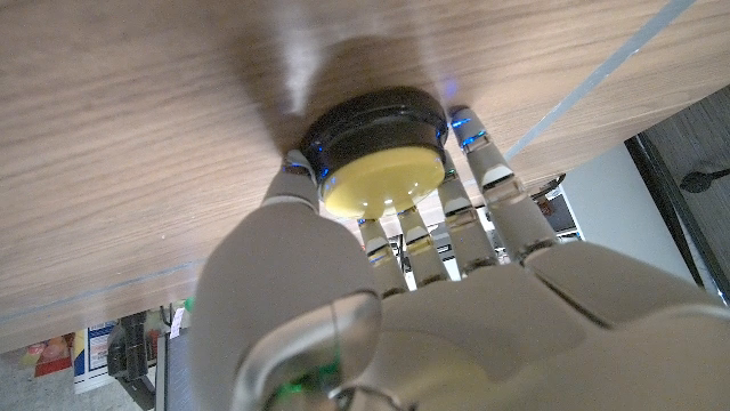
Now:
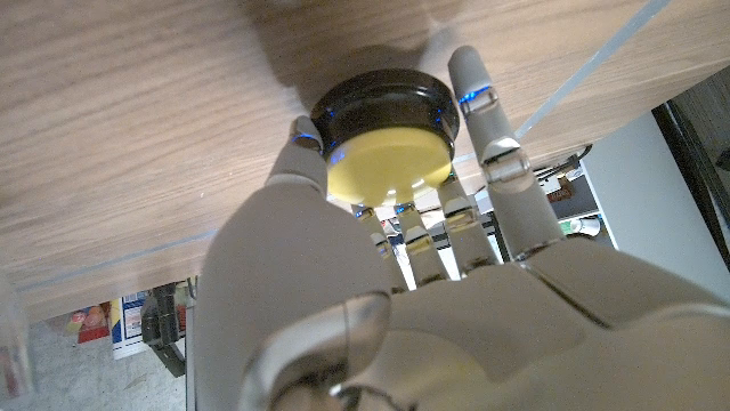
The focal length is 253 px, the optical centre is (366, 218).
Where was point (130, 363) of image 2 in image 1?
[94, 396]
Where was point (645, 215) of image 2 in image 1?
[619, 233]
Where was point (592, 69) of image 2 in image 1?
[556, 116]
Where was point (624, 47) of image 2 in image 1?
[584, 99]
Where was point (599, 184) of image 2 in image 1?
[576, 203]
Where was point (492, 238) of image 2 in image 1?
hidden
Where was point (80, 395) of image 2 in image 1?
out of view
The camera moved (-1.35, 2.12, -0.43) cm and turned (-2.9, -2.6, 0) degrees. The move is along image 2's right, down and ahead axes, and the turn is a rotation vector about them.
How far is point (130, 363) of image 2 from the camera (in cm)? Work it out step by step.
Match in image 1: (94, 396)
Lens distortion: small, but non-square pixels can throw off triangulation
Depth by eye ≈ 102.5 cm
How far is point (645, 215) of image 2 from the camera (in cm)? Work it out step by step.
Match in image 1: (619, 233)
Lens distortion: small
Without the rotation = (619, 233) rotated by (2.9, 2.6, 0) degrees = (643, 221)
Parallax in y = 221 − 215 = 6 px, too small to triangulate
Depth by eye ≈ 122.3 cm
